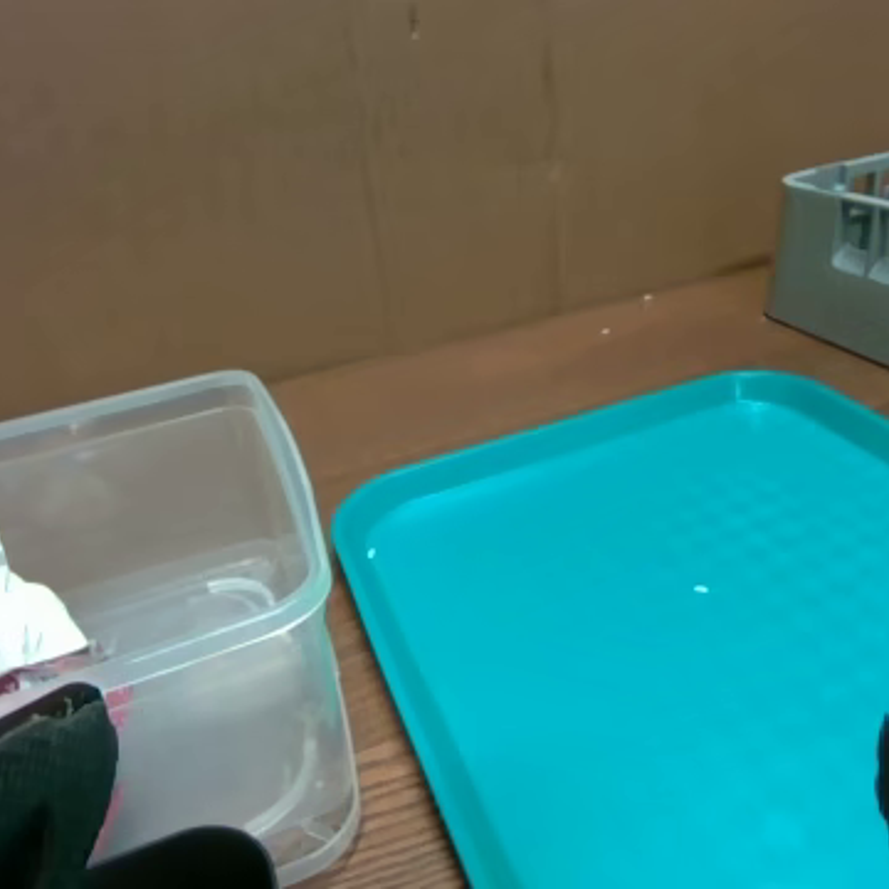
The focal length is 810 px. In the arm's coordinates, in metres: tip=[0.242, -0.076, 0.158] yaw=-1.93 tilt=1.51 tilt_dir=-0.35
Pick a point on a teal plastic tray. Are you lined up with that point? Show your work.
Teal plastic tray: pixel (672, 581)
Spot straight below the gripper: below the image
Gap right in the image ~ 0.064 m
Gap up in the image ~ 0.222 m
Image right, in the arm's axes = (cos(yaw), sin(yaw)) = (cos(-1.93), sin(-1.93)) = (-0.352, -0.936)
Image up, in the arm's axes = (-sin(yaw), cos(yaw)) = (0.936, -0.352)
Move = gap right * image right + gap up * image up = 0.064 * (-0.352, -0.936) + 0.222 * (0.936, -0.352) = (0.185, -0.138) m
Target = tip + move = (0.242, -0.076) + (0.185, -0.138) = (0.427, -0.214) m
Length of the move = sqrt(0.185**2 + (-0.138)**2) = 0.231 m
Lined up (within 0.02 m)? 0.231 >= 0.02, so no
